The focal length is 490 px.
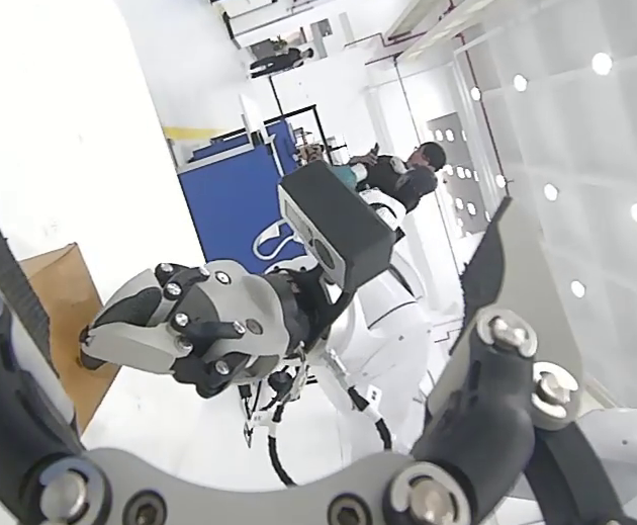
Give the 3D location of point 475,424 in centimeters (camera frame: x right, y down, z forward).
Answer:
(2.1, 2.2, 7.3)

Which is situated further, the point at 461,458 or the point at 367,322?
the point at 367,322

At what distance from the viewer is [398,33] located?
21.513ft

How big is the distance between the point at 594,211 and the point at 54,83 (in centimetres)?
602.9

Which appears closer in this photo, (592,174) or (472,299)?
(472,299)

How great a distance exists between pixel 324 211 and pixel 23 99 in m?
0.315

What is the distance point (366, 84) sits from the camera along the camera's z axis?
6.522 metres

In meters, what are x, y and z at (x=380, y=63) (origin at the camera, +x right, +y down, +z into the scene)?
(0.884, -2.720, 6.505)

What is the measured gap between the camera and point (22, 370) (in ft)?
0.229

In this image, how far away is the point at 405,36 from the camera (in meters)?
6.543

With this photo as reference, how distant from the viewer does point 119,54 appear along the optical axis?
0.646 m

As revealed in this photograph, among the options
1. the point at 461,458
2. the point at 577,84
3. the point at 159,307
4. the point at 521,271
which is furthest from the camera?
the point at 577,84

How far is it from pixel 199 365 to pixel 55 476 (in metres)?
0.205

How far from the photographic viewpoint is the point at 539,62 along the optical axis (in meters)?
5.371

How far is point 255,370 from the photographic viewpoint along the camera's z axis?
11.69 inches

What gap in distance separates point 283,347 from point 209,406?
0.414 m

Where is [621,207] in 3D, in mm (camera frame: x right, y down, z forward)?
(2981, -553, 5140)

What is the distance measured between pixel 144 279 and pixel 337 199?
0.122 meters

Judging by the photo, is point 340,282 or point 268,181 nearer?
point 340,282

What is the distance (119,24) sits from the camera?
66.4 centimetres

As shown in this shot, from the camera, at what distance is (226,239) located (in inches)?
53.35

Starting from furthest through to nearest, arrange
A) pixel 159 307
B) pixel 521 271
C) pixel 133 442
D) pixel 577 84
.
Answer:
pixel 577 84
pixel 133 442
pixel 159 307
pixel 521 271

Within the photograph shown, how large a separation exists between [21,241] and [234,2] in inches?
247.06
